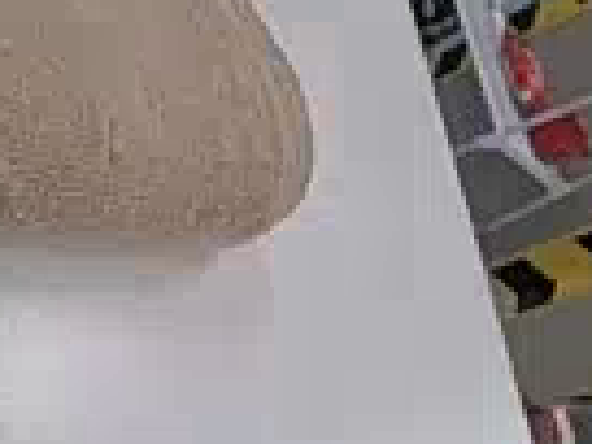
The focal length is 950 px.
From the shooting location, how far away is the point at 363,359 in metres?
0.402

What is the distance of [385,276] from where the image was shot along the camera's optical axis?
44.6 centimetres

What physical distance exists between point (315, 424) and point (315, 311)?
51mm

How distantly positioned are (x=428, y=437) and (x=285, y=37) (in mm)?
199

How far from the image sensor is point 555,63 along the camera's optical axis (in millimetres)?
2381

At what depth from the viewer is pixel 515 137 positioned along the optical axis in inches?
79.36

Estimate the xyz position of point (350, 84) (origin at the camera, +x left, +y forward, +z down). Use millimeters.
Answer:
(-25, 507, -72)

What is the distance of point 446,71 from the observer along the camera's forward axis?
2.562m

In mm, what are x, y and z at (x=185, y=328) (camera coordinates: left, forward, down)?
(38, 319, 36)

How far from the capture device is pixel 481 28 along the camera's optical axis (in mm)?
2178

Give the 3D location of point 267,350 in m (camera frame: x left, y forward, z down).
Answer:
(0.012, 0.350, 0.046)

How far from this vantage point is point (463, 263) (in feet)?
1.709

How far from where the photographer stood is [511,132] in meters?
1.926

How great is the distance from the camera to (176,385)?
30.2 centimetres
